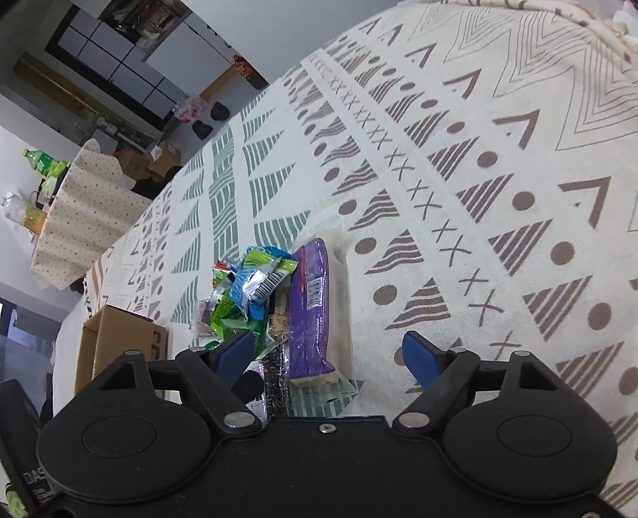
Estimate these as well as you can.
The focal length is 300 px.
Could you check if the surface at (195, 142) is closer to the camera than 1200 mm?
No
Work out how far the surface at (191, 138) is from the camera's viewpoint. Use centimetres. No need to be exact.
Approx. 199 cm
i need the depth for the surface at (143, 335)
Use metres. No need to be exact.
Approx. 0.32 m
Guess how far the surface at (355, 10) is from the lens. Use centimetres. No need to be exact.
Approx. 102 cm
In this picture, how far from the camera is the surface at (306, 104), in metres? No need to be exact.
Approx. 0.37 m
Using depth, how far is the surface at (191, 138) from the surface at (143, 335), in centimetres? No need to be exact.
Approx. 214 cm
